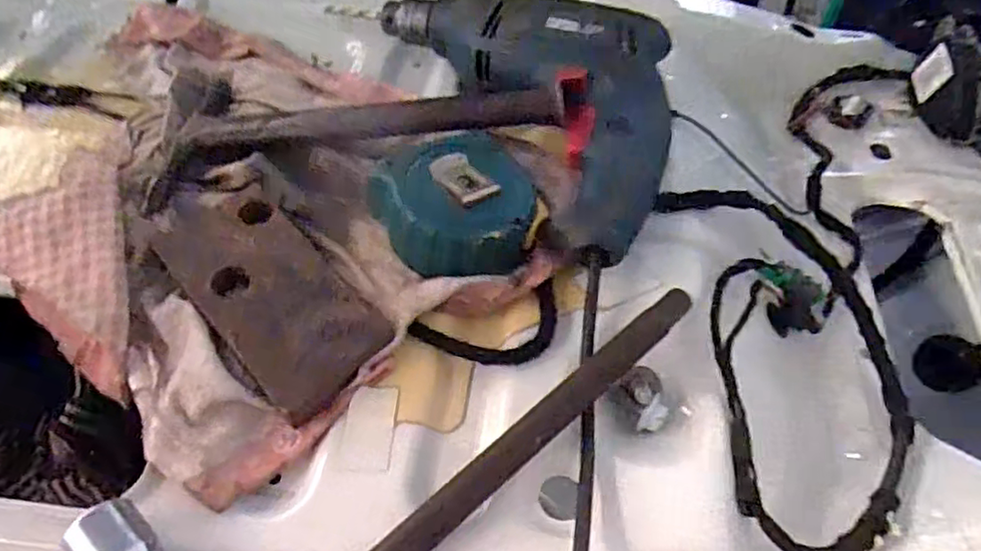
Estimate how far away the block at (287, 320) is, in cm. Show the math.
Endpoints: (171, 203), (348, 384)
Physical size ≈ 12.4 cm
Size in pixels = √((348 − 171)² + (384 − 203)²) = 253 px
Focal length ≈ 650 px
Depth = focal length × physical size ÷ size in pixels = 650 × 12.4 ÷ 253 = 31.9 cm
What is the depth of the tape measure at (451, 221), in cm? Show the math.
Endpoints: (368, 201), (537, 201)
Physical size ≈ 8.7 cm
Size in pixels = 537 − 368 = 169 px
Depth = focal length × physical size ÷ size in pixels = 650 × 8.7 ÷ 169 = 33.5 cm
